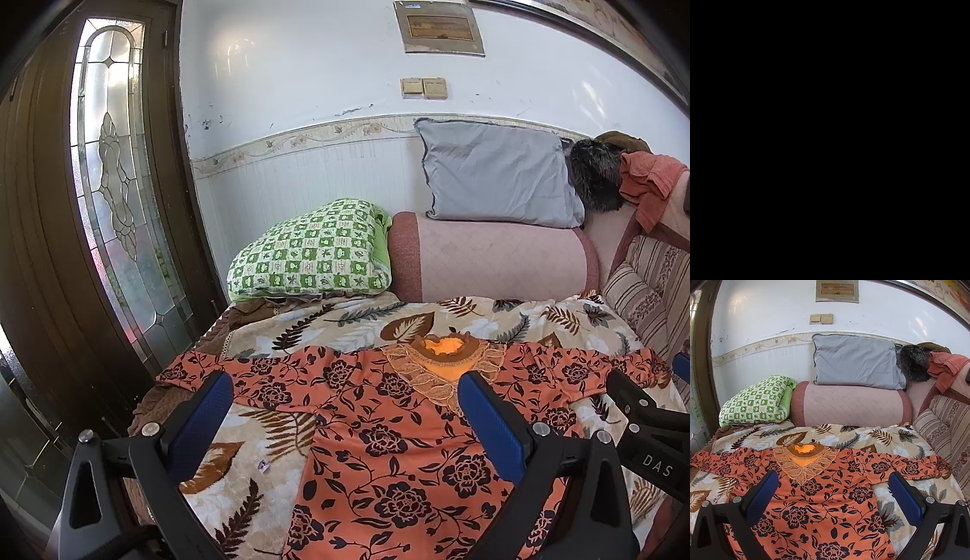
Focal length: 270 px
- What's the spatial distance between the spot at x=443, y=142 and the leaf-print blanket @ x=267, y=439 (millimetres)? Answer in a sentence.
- My estimate is 952 mm.
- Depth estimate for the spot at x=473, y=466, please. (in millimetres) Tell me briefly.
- Approximately 298 mm.
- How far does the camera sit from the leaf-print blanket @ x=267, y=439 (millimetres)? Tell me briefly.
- 395 mm, roughly.
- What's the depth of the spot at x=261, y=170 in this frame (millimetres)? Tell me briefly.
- About 1001 mm.
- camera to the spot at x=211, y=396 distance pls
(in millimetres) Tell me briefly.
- Somewhere near 89 mm.
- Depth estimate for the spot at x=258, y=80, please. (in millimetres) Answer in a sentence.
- The spot at x=258, y=80 sits about 800 mm away.
